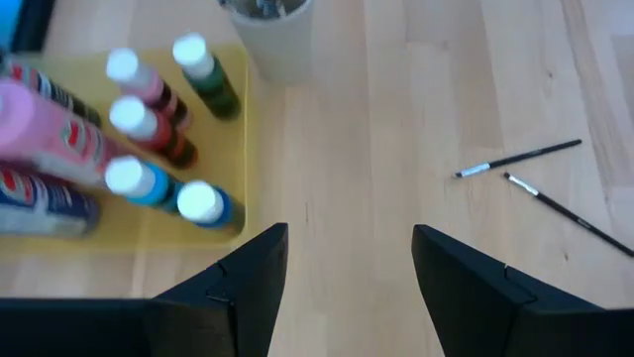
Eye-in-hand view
Pushing the yellow tray near [135, 227] from its right side in the image, would it travel toward the middle or the edge of the photo?
The edge.
With x increasing rightward, is the step dx from the image centre to the yellow tray near [135, 227] positive?
No.
To grab the white cap near [192, 56], should the gripper move toward the left or right side of the image?
Left.
